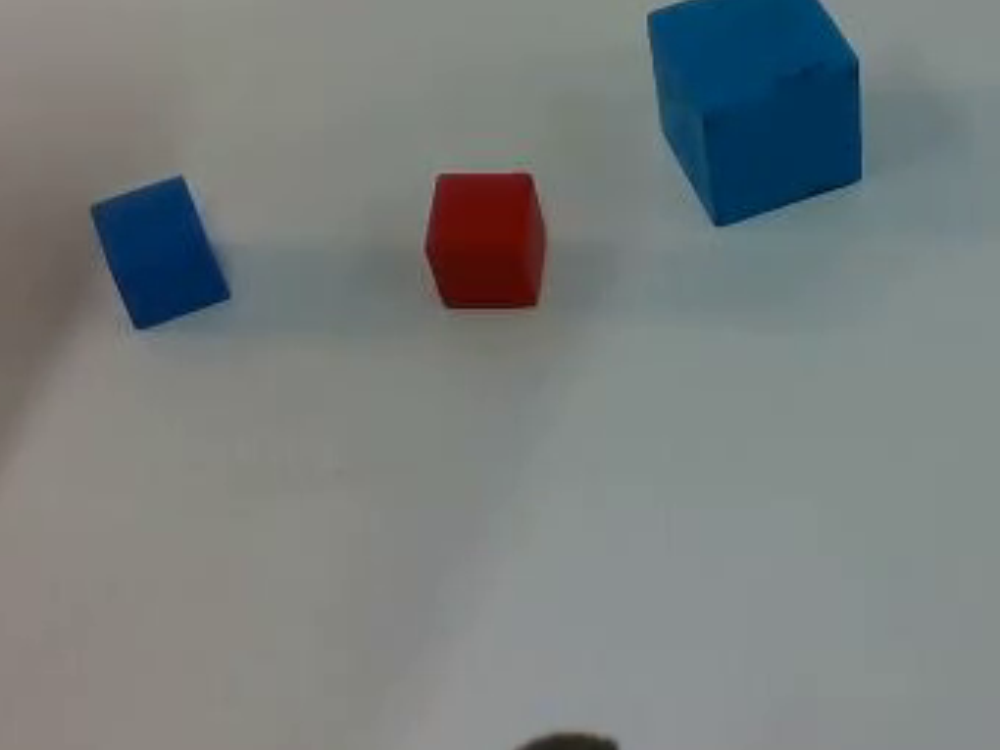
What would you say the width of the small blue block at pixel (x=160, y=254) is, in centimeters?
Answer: 2.9cm
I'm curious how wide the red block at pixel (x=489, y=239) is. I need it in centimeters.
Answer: 3.5cm
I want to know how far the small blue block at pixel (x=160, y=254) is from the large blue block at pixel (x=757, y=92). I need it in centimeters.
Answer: 17.9cm
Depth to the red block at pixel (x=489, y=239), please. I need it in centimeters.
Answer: 51.2cm
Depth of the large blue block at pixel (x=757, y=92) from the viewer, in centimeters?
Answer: 51.1cm
